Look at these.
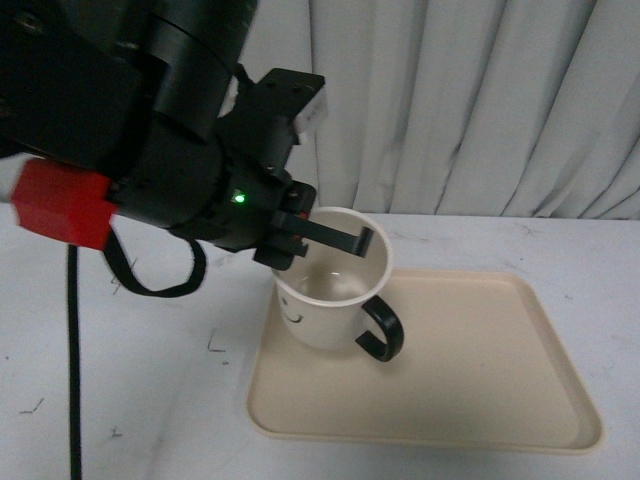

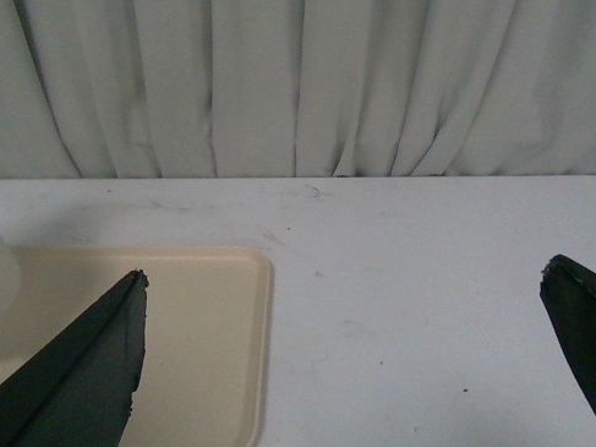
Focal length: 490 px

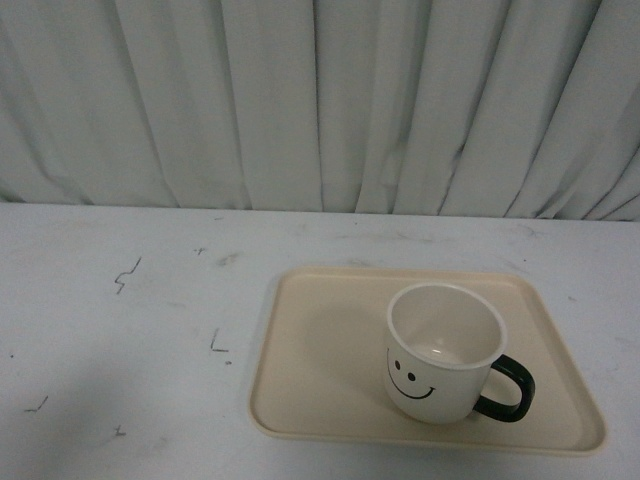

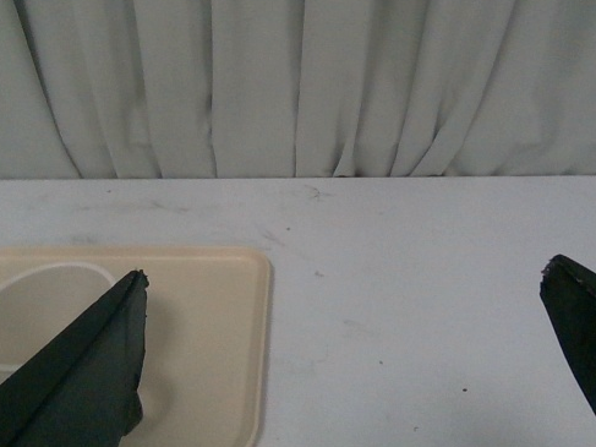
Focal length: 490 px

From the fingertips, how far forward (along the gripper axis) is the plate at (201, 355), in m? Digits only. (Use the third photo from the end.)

0.188

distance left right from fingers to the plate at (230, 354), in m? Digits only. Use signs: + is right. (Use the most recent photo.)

-0.054

